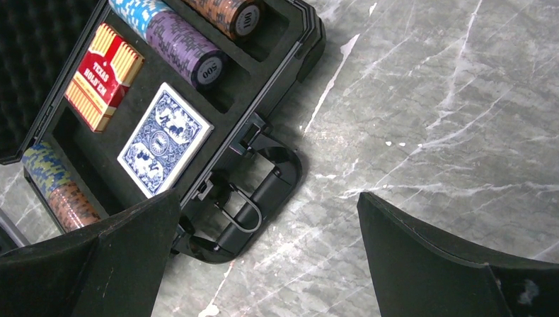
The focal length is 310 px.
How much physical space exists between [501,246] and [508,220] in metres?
0.02

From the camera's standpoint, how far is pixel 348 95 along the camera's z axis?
270mm

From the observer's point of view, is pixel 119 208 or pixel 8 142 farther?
pixel 8 142

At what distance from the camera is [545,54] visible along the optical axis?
0.22 m

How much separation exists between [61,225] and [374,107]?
1.147 ft

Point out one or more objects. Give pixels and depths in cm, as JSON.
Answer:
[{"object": "case handle", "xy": [257, 196], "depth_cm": 27.5}]

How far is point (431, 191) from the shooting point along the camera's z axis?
9.50 inches

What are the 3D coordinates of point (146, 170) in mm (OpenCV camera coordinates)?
(-121, 11, 277)

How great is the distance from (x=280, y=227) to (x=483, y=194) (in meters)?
0.17

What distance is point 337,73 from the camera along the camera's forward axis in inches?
10.77

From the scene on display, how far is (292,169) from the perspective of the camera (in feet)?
0.88

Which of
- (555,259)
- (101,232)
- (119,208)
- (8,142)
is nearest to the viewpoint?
(101,232)

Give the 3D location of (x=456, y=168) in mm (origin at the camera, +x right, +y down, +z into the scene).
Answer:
(137, 8, 235)

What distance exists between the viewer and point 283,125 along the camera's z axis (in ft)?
0.96

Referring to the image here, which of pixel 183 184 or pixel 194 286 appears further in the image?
pixel 194 286

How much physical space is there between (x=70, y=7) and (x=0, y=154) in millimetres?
191

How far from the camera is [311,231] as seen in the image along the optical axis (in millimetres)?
278

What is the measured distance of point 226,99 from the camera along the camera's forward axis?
10.80 inches
